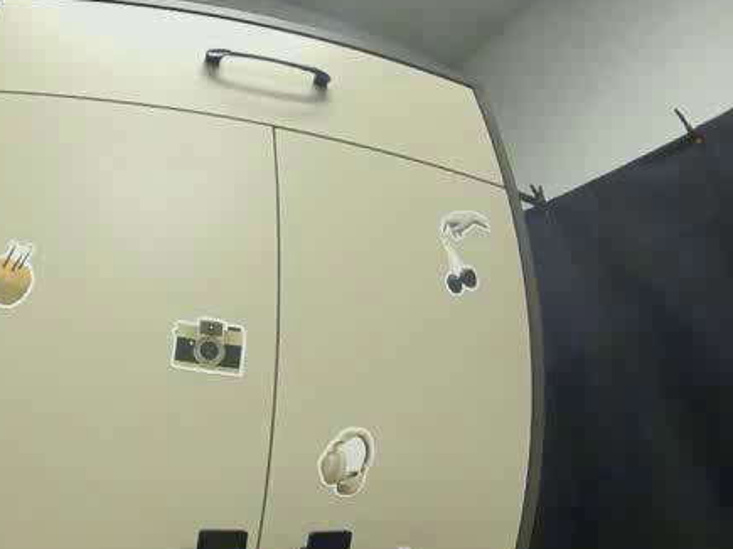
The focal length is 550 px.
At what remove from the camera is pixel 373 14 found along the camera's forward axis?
2.378m

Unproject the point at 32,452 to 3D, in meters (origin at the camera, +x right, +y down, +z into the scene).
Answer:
(-0.193, 0.125, 0.262)

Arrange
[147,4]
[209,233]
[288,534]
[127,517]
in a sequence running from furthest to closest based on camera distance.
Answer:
[147,4] > [209,233] > [288,534] > [127,517]

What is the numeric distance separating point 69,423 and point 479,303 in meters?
0.361

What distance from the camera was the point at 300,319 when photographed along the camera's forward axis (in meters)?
0.391

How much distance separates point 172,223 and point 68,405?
0.166 m

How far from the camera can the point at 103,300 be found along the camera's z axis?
321mm

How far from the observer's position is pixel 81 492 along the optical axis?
0.884 feet

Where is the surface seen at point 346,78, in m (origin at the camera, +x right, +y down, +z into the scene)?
(-0.001, -0.223, 0.531)

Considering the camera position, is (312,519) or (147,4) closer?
(312,519)

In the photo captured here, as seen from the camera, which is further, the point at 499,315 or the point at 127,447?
the point at 499,315

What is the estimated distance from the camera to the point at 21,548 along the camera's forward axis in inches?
9.30

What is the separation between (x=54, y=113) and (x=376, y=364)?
1.097 ft

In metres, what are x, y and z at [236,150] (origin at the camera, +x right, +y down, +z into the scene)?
(-0.099, -0.115, 0.424)

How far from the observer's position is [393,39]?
100.52 inches

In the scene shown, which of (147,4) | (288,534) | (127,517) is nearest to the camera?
(127,517)

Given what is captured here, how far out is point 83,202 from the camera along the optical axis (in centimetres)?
34.0

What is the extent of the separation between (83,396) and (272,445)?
13.3 centimetres

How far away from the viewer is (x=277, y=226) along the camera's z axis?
0.412 metres

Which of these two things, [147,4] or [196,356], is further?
[147,4]

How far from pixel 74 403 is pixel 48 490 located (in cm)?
6.7

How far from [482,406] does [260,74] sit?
0.384 m

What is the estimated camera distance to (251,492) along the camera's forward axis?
1.076 ft
